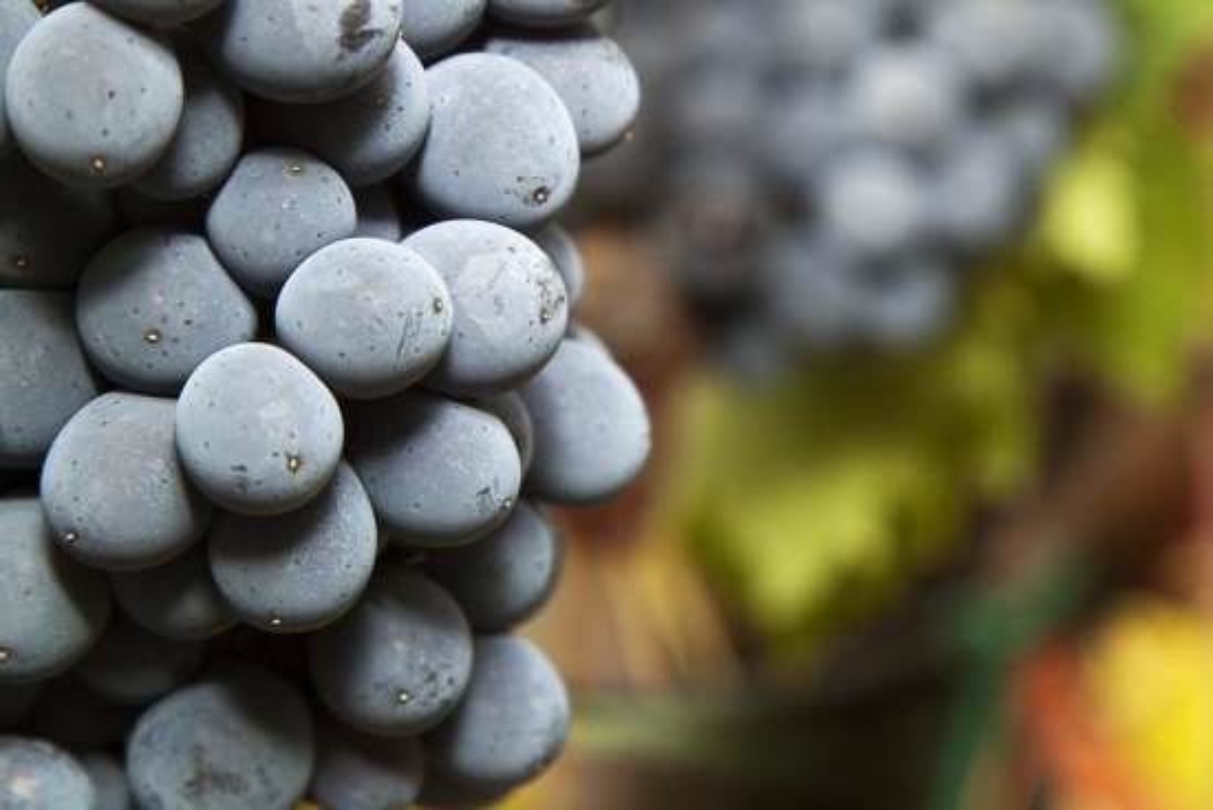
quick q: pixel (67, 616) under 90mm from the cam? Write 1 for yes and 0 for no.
0
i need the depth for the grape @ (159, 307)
Roughly 20.0cm from the viewpoint.
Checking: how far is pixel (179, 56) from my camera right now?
19.9cm or so.
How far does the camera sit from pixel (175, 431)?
19.9cm from the camera.
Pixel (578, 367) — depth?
The depth is 22.8cm.
